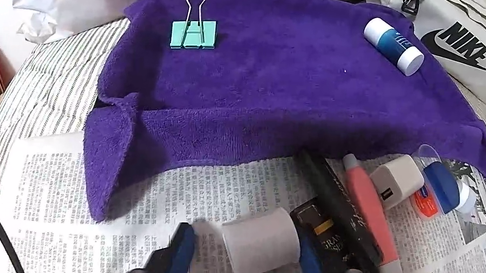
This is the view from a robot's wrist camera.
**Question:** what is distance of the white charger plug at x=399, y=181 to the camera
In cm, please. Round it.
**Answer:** About 12 centimetres

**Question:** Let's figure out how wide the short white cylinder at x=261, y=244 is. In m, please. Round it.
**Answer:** About 0.03 metres

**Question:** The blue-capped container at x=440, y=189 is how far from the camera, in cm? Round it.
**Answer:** About 12 centimetres

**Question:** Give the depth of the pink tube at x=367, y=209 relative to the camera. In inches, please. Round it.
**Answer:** About 5 inches

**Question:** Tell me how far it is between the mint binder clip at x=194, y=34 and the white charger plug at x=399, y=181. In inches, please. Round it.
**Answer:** About 8 inches

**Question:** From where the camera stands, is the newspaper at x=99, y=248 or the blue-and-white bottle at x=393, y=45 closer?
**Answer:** The newspaper

